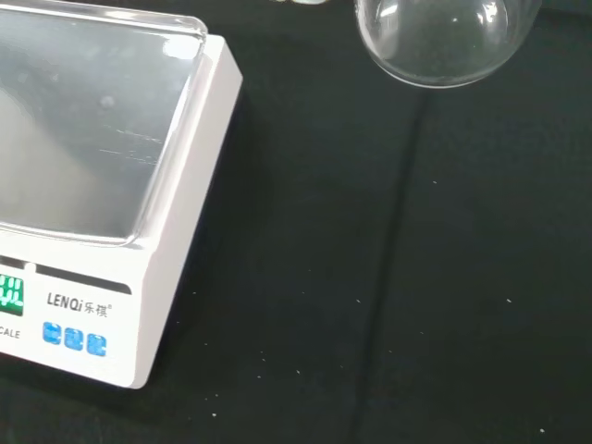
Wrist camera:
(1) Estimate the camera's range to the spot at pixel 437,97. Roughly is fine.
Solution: approximately 412 mm
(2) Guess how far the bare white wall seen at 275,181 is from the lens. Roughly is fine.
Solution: not in view
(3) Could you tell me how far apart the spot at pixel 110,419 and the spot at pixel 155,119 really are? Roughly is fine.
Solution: approximately 197 mm
